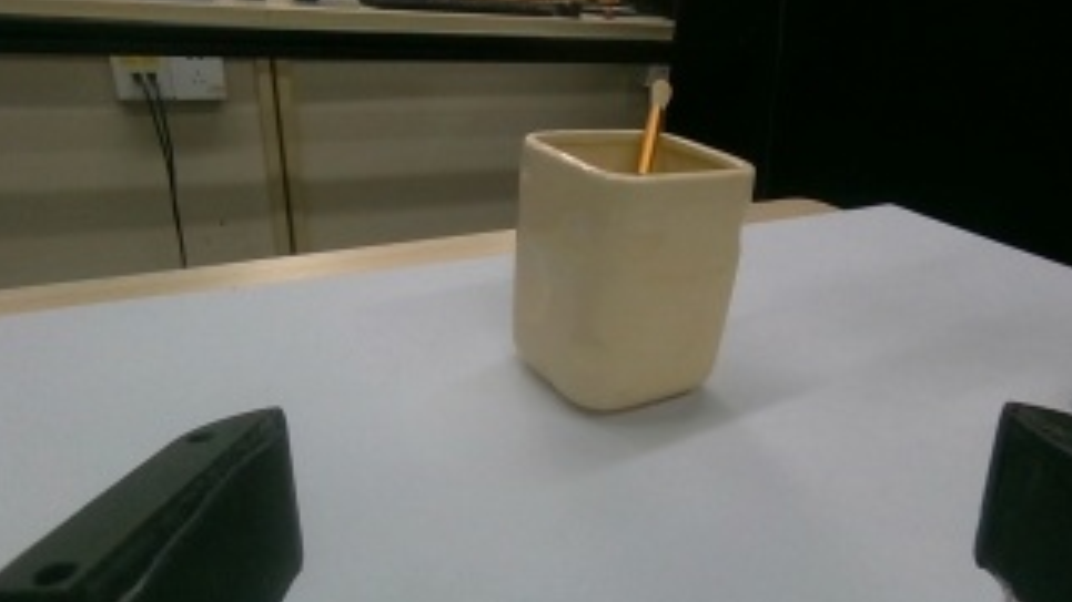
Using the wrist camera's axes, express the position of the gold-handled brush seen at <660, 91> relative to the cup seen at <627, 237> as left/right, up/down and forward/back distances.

right 2.2 cm / up 8.4 cm / forward 6.7 cm

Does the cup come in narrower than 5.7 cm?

no

